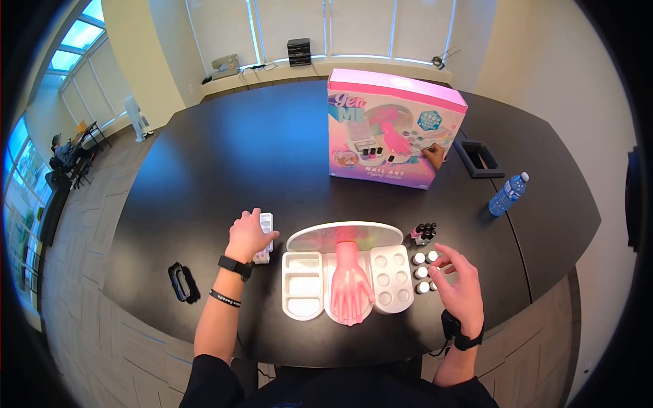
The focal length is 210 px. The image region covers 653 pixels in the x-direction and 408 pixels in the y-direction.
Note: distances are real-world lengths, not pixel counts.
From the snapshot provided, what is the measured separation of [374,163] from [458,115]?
0.856 feet

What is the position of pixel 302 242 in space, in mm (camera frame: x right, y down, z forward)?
(-47, 99, 473)

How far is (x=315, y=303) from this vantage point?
0.413 m

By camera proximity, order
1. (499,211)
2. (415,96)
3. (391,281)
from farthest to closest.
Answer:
1. (499,211)
2. (391,281)
3. (415,96)

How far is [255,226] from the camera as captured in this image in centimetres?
40.8

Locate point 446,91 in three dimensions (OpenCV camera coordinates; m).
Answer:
(0.278, -0.244, 0.366)

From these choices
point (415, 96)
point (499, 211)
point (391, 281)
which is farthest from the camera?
point (499, 211)

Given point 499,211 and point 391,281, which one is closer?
point 391,281

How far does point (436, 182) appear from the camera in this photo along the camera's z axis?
24.38 inches

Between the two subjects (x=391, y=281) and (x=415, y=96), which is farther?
(x=391, y=281)

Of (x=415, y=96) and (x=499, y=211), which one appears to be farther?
(x=499, y=211)

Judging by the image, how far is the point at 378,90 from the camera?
37.2cm

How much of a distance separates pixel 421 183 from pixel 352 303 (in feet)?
1.305

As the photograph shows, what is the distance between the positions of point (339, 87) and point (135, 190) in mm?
1021

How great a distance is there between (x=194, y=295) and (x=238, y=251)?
255 mm

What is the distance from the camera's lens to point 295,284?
455 mm

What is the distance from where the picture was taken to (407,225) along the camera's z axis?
55.0 centimetres

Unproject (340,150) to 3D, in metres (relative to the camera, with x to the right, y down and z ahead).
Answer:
(0.045, -0.128, 0.538)

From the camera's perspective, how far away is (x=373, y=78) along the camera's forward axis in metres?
0.381

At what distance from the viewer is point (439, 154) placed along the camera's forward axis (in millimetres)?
466

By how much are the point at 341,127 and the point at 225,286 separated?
1.377 feet

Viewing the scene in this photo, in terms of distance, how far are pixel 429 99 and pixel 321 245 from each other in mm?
402

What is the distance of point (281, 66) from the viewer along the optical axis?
202.7 centimetres
